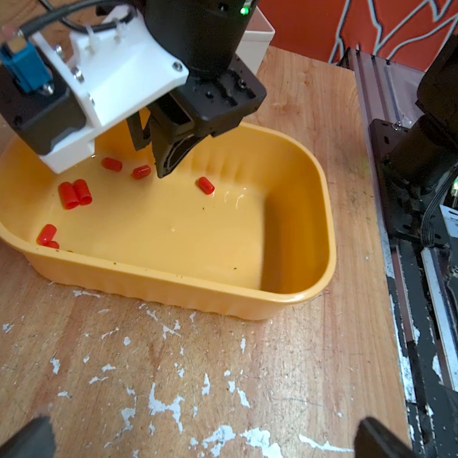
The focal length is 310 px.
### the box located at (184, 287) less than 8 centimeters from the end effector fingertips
no

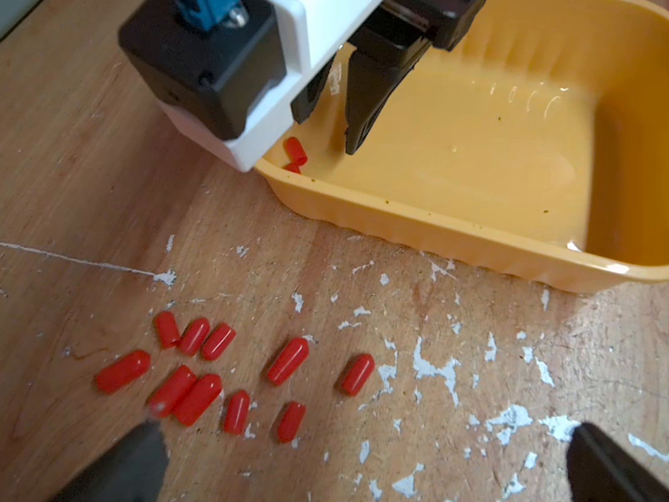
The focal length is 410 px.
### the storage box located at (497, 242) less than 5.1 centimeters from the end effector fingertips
no

